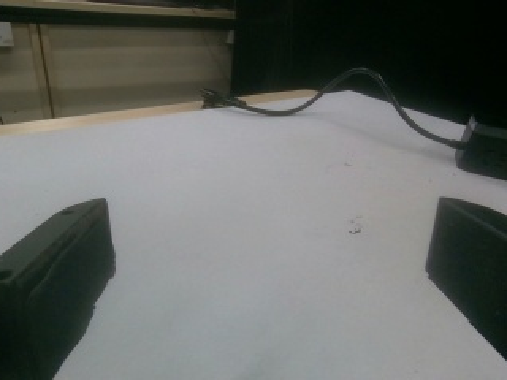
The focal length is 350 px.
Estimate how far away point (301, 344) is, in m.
0.177
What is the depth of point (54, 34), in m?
1.258
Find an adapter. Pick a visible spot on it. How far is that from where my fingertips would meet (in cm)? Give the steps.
Where the fingertips would meet: pixel (265, 213), depth ≈ 11.4 cm
Adapter: pixel (498, 146), depth ≈ 37.0 cm
Ahead = object depth - fingertip depth = 37.0 - 11.4 = 25.6 cm
Right of the fingertips ≈ 27.5 cm
Down from the fingertips ≈ -5.5 cm
Distance = √(ahead² + right² + down²) = √(25.6² + 27.5² + (-5.5)²) = 38.0 cm
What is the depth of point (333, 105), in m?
0.591
